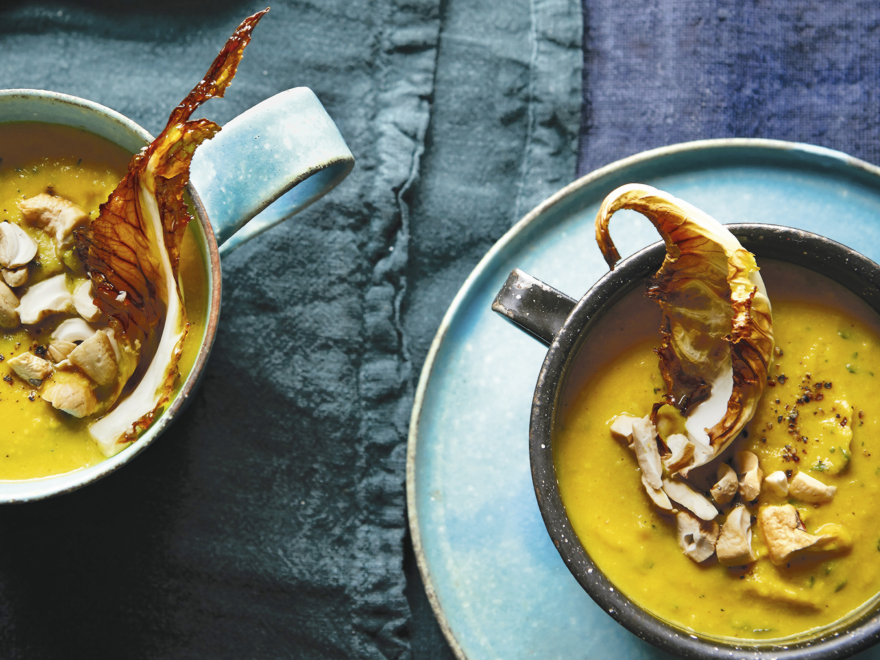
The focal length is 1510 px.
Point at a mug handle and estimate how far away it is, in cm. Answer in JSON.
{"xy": [268, 165], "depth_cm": 38.7}
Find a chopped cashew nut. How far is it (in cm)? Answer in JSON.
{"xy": [794, 533], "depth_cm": 36.5}
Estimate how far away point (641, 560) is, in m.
0.373
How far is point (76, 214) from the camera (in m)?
0.396
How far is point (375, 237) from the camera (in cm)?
44.8
